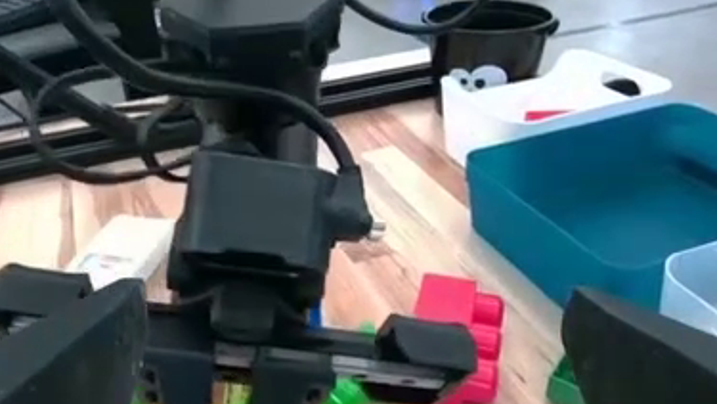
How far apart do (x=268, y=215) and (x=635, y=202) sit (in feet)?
1.67

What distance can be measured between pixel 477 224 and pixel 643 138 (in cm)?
20.8

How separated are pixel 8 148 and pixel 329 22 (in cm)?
60.4

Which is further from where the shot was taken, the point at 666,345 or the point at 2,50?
the point at 2,50

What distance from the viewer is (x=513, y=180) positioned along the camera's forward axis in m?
0.59

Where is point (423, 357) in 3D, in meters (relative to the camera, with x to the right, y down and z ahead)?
(0.024, 0.058, 0.239)

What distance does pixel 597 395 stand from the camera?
10.1cm

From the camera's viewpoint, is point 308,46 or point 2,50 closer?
point 308,46

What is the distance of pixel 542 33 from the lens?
0.72 m

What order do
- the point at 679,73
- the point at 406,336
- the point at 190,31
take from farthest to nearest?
the point at 679,73 → the point at 406,336 → the point at 190,31

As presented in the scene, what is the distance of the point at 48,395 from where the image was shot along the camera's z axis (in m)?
0.07

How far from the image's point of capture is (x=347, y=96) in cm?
81.0

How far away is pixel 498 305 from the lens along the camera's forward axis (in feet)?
1.45

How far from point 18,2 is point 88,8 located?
134 millimetres

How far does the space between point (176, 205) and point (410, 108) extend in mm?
346

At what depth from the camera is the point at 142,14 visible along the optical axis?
3.222 feet

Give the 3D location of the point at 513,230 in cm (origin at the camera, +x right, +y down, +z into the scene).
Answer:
(12.0, 2.3, 50.4)

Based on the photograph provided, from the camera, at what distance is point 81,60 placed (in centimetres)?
92.8

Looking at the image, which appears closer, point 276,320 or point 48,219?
point 276,320

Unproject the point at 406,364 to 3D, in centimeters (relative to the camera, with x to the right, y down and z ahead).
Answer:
(1.8, 6.4, 24.8)

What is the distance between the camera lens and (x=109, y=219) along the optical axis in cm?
59.3

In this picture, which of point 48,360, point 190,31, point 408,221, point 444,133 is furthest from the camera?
point 444,133

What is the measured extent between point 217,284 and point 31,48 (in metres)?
0.84
